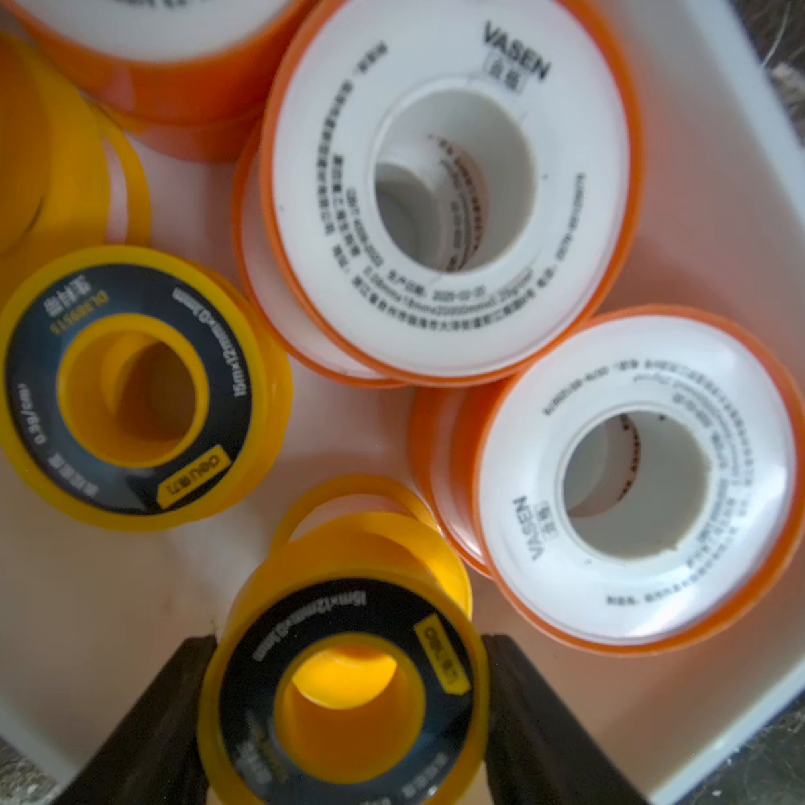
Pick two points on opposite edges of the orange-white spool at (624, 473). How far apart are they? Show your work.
Physical span ≈ 7.4 cm
Edge pixels: (568, 340), (695, 642)
Span in pixels = √((695 - 568)² + (642 - 340)²) = 328 px
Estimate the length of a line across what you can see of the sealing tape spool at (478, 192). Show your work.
Physical span ≈ 6.9 cm
Edge pixels: (261, 192), (640, 192)
Span in pixels = 640 - 261 = 379 px
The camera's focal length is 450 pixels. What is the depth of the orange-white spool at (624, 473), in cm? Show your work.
Depth = focal length · physical span / span in pixels = 450 · 7.4 / 328 = 10.2 cm
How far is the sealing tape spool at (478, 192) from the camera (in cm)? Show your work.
Depth = focal length · physical span / span in pixels = 450 · 6.9 / 379 = 8.2 cm
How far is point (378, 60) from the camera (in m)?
0.077
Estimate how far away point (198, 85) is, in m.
0.082
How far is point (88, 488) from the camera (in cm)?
9.4
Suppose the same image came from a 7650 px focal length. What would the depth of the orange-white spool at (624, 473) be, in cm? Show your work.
Depth = focal length · physical span / span in pixels = 7650 · 7.4 / 328 = 172.6 cm
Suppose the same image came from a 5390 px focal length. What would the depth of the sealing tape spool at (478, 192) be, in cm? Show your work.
Depth = focal length · physical span / span in pixels = 5390 · 6.9 / 379 = 98.1 cm
